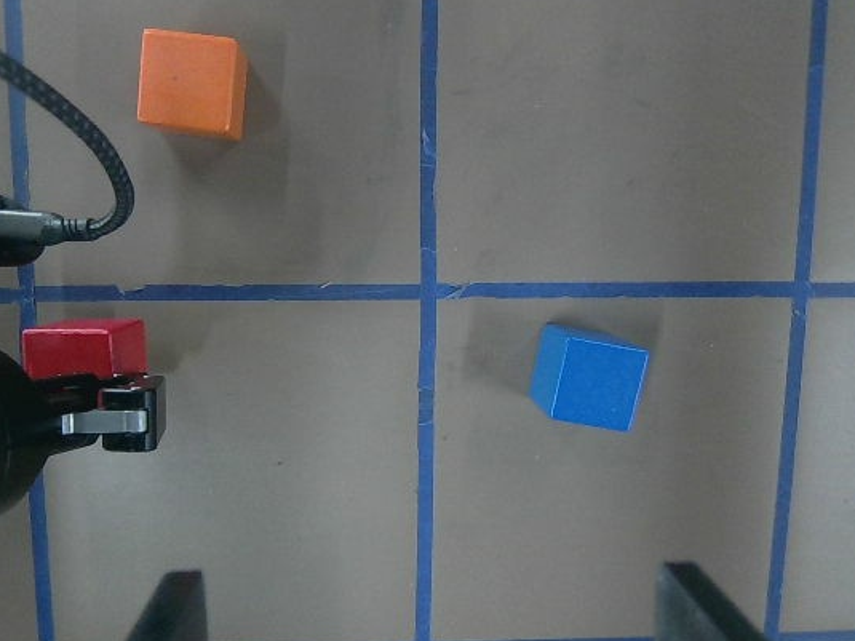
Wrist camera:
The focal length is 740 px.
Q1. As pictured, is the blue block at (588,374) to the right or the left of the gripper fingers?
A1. right

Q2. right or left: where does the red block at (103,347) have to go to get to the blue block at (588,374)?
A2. right

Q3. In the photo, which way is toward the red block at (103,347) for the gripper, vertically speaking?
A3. up

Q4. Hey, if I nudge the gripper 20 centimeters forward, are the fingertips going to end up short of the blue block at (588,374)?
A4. Yes

